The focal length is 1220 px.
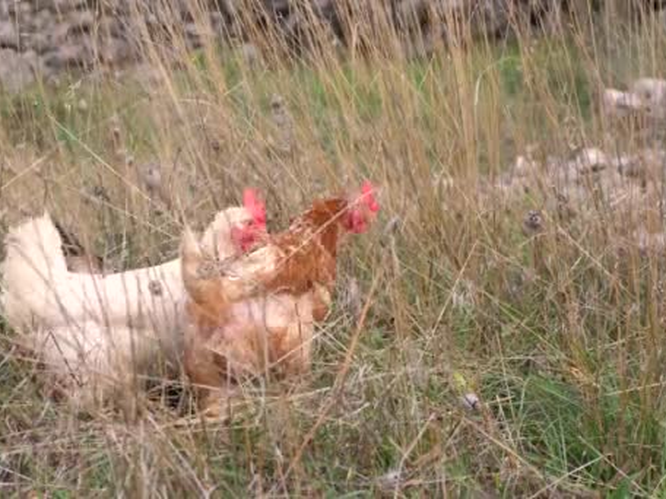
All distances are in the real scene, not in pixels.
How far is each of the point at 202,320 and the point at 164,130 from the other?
3.53ft

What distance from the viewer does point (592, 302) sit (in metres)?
2.39

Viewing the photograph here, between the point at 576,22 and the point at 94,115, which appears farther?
the point at 94,115

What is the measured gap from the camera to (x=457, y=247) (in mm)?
2577

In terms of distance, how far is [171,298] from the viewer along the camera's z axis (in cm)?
211

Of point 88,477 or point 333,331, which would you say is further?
point 333,331

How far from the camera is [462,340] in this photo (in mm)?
2360

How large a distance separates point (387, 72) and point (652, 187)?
705 mm

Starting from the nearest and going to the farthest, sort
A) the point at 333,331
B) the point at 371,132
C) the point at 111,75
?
1. the point at 333,331
2. the point at 371,132
3. the point at 111,75

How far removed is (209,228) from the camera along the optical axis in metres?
2.17

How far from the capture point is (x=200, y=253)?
6.58ft

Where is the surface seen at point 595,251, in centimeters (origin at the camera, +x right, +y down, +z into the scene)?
(54, 0, 249)

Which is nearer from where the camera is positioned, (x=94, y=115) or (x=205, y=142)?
(x=205, y=142)

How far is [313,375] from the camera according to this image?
7.00ft

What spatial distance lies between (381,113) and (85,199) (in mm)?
697

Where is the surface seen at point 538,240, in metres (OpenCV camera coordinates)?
(0.44, -0.02, 2.59)

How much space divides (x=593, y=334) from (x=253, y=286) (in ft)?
2.46

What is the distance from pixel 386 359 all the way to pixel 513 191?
903mm

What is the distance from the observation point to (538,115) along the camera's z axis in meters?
2.91

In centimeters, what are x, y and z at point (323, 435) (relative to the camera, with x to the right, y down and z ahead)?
(-2, 30, 196)

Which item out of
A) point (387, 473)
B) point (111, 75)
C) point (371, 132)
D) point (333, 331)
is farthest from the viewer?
point (111, 75)

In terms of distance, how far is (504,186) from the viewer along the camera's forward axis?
2951mm

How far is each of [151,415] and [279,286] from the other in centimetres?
32
